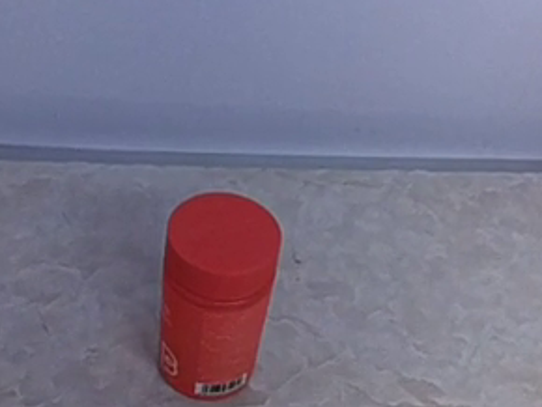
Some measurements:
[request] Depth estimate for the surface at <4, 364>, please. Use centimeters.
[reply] 33.9
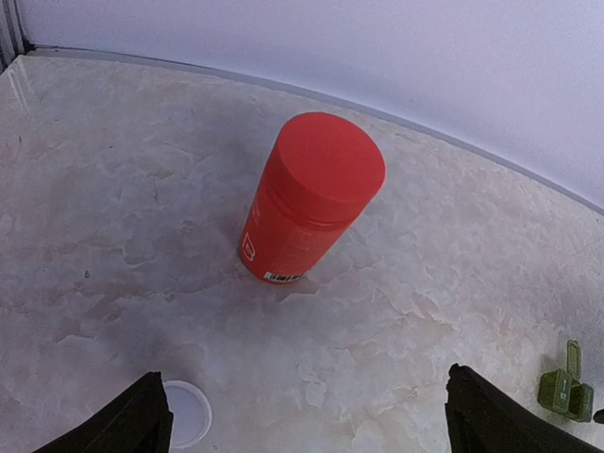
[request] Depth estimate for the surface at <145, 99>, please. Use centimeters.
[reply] 26.0
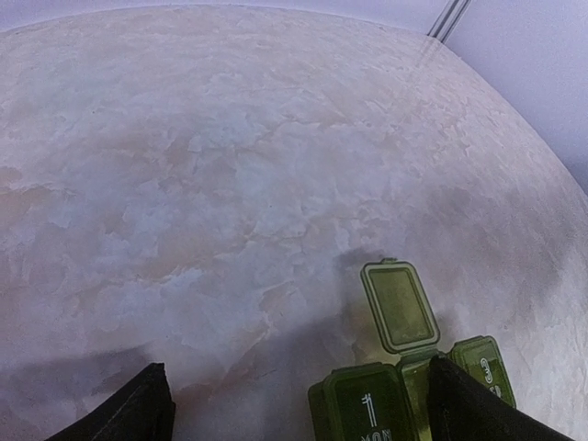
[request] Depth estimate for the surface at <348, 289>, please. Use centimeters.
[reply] 14.4
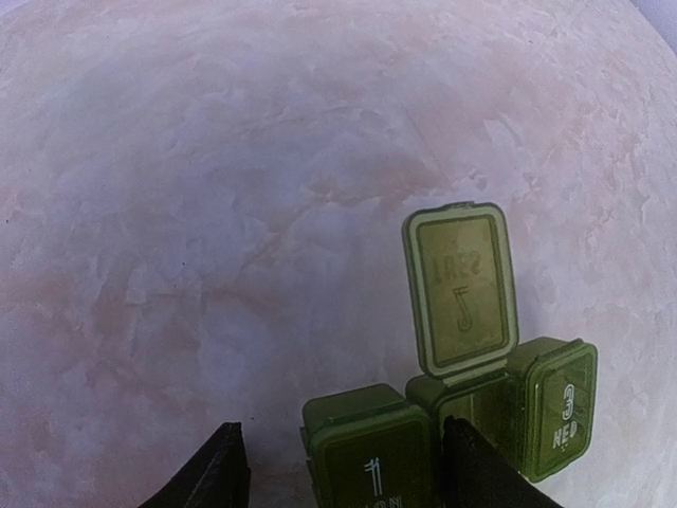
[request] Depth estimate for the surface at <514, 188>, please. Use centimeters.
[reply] 14.2
